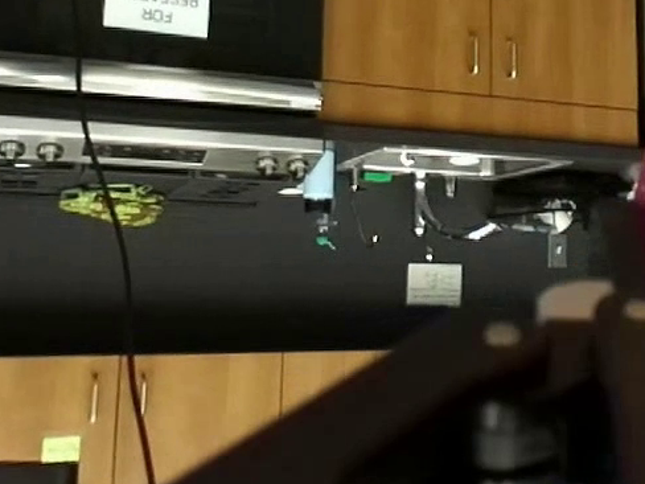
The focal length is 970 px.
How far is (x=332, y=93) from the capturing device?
2.013 m

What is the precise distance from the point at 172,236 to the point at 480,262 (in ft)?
2.671

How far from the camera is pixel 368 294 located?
2.524 m

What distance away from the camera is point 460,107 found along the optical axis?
6.858 ft

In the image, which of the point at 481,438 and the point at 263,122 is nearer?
the point at 481,438

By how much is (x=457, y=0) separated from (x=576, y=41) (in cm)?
31.1

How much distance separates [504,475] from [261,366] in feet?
7.026

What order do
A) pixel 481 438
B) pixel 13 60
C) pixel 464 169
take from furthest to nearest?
pixel 464 169, pixel 13 60, pixel 481 438

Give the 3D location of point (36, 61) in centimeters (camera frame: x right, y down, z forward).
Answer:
(-53.0, -34.3, 190.5)

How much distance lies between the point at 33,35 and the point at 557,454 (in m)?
1.980

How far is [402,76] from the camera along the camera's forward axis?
2.059 meters

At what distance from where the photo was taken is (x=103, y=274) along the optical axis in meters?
2.324

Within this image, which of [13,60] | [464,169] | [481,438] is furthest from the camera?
[464,169]

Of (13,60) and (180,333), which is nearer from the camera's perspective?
(13,60)

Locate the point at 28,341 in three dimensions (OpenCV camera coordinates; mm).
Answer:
(-629, 211, 2276)

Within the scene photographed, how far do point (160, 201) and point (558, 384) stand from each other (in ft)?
7.400

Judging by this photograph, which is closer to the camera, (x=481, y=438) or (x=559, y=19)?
(x=481, y=438)

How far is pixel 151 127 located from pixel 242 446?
1857 millimetres

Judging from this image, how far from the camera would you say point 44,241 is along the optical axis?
2.293 meters

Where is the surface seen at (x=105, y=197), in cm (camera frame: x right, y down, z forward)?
(-44.2, -9.7, 210.9)

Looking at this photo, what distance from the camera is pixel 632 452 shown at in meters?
0.090

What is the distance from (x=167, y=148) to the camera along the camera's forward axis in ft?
6.465

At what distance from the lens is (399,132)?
6.717ft
